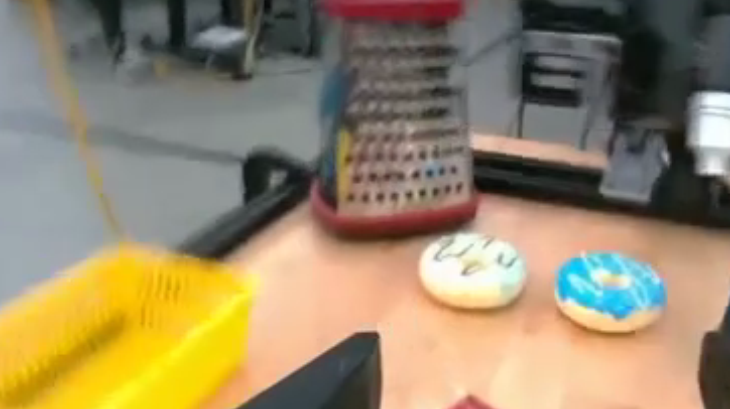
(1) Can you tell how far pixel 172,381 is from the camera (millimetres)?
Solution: 365 mm
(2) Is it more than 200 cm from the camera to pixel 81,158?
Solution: Yep
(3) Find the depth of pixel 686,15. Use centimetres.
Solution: 24.9 cm
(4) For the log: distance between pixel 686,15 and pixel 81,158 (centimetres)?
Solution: 304.8 cm
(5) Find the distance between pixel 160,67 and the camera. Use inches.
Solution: 168.7 in
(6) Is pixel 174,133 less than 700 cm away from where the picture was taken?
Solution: Yep
